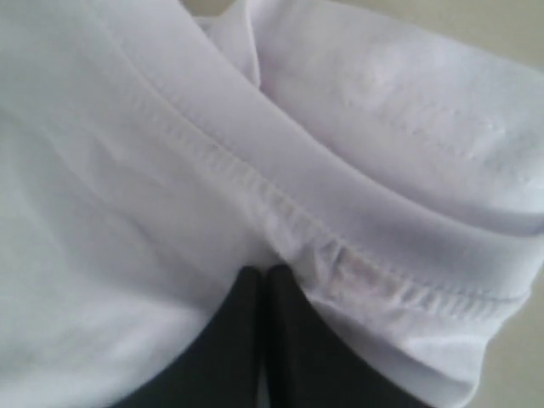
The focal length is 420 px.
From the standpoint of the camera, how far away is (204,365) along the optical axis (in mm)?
71

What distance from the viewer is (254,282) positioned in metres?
0.10

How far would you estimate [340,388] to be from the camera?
0.06 m

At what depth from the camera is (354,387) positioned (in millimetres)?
65

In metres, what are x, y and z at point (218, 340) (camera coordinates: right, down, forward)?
(-0.010, 0.029, 0.079)

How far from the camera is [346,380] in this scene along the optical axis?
0.07 metres

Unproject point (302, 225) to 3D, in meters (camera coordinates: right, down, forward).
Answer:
(0.009, 0.011, 0.118)

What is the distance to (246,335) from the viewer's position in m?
0.08

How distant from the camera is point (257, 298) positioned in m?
0.10

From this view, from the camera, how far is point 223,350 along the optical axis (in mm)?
76

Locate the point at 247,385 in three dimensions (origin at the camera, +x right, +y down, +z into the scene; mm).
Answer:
(-3, 31, 65)

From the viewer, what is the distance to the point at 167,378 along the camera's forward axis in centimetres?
6.7
